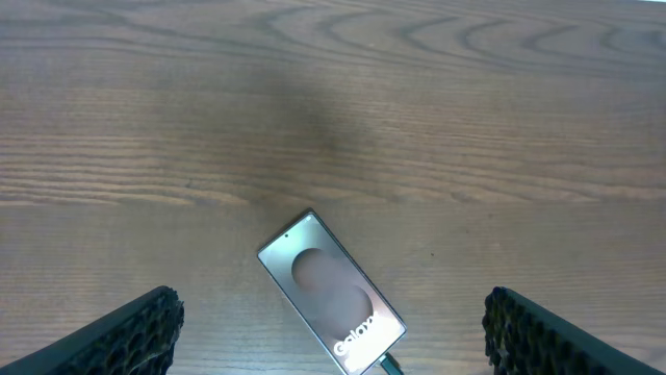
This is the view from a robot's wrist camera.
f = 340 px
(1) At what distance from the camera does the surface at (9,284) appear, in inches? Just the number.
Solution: 12.8
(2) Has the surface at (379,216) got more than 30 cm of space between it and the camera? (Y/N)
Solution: Y
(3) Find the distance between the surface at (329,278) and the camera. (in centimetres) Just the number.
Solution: 35.7
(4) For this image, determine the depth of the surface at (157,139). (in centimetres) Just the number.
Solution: 38.8
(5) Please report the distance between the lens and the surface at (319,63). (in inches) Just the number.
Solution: 17.6
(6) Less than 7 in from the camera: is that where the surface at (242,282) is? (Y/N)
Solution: N
